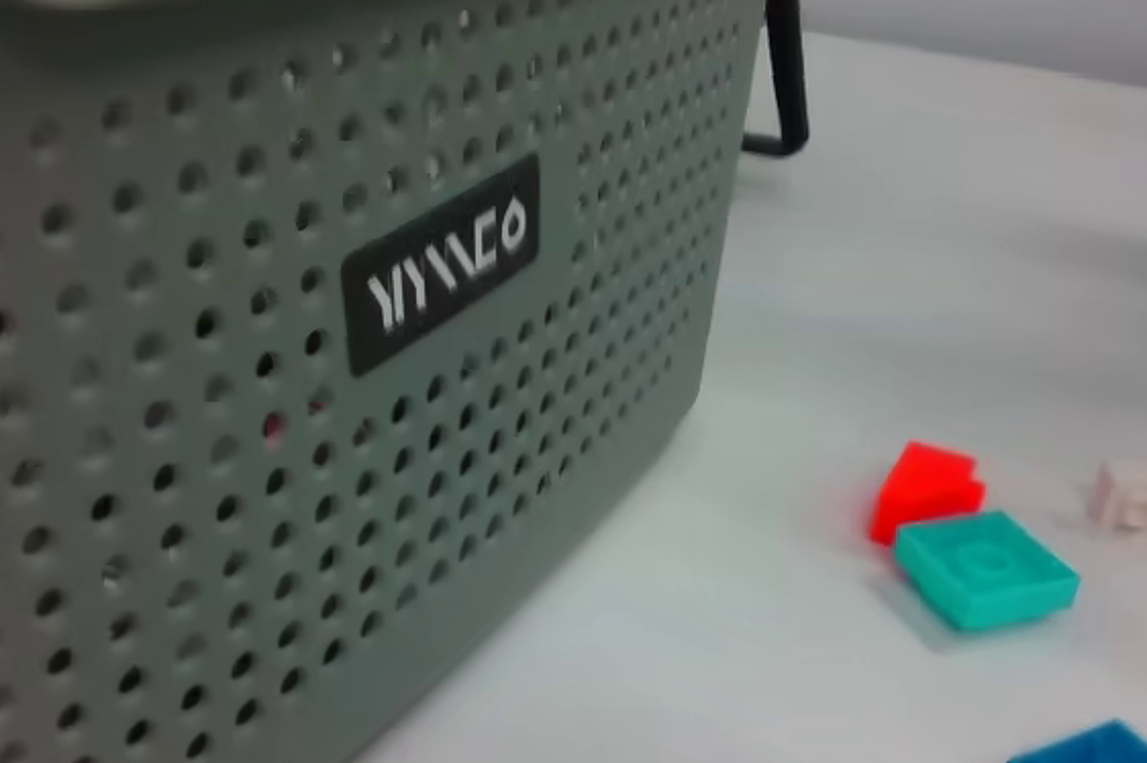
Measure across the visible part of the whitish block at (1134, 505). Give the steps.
Actual size ≈ 2.0 cm
Edges: (1132, 533), (1139, 462)
Apparent size = √((1139 − 1132)² + (533 − 462)²) = 71 px
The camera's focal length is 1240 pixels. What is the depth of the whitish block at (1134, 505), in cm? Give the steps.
Depth = focal length × actual size / apparent size = 1240 × 2.0 / 71 = 34.9 cm
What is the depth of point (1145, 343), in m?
0.454
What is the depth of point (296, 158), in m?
0.178
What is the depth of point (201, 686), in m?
0.199
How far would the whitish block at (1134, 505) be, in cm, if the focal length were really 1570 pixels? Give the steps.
Depth = focal length × actual size / apparent size = 1570 × 2.0 / 71 = 44.2 cm
